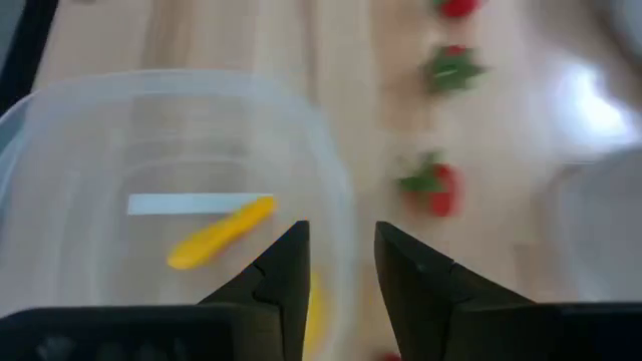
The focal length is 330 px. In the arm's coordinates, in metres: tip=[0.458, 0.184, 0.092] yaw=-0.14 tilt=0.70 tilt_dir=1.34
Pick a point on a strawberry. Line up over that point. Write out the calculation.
Strawberry: at (433, 189)
Spot straight below the gripper: (324, 263)
Gap right in the picture ≈ 0.062 m
Gap up in the picture ≈ 0.040 m
Picture right, in the arm's axes = (cos(yaw), sin(yaw)) = (cos(-0.14), sin(-0.14)) = (0.990, -0.140)
Picture up, in the arm's axes = (-sin(yaw), cos(yaw)) = (0.140, 0.990)
Move = gap right × picture right + gap up × picture up = 0.062 × (0.990, -0.140) + 0.040 × (0.140, 0.990) = (0.067, 0.031) m
Target = tip + move = (0.458, 0.184) + (0.067, 0.031) = (0.525, 0.215) m
Length of the move = √(0.067² + 0.031²) = 0.074 m
Lined up before the move (within 0.02 m)? 0.074 ≥ 0.02, so no
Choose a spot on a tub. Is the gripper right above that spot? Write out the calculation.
Tub: at (60, 131)
Spot straight below the gripper: (324, 263)
Gap right in the picture ≈ -0.162 m
Gap up in the picture ≈ 0.074 m
Picture right, in the arm's axes = (cos(yaw), sin(yaw)) = (cos(-0.14), sin(-0.14)) = (0.990, -0.140)
Picture up, in the arm's axes = (-sin(yaw), cos(yaw)) = (0.140, 0.990)
Move = gap right × picture right + gap up × picture up = -0.162 × (0.990, -0.140) + 0.074 × (0.140, 0.990) = (-0.150, 0.096) m
Target = tip + move = (0.458, 0.184) + (-0.150, 0.096) = (0.308, 0.280) m
Length of the move = √((-0.150)² + 0.096²) = 0.178 m
Lined up (within 0.02 m)? 0.178 ≥ 0.02, so no
